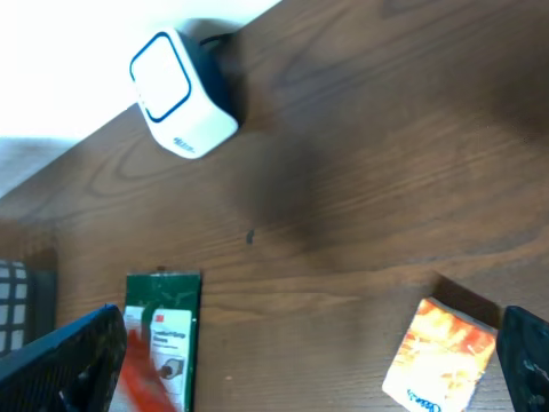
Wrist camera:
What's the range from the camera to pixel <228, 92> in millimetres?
Approximately 464 mm.
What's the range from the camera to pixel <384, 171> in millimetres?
Approximately 317 mm.
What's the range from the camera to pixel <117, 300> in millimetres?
Approximately 527 mm.
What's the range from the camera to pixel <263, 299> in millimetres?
Approximately 373 mm.
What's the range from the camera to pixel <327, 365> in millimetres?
Approximately 317 mm.
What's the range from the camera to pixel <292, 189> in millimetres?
Approximately 376 mm.
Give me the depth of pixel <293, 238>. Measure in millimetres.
Depth: 364 mm.
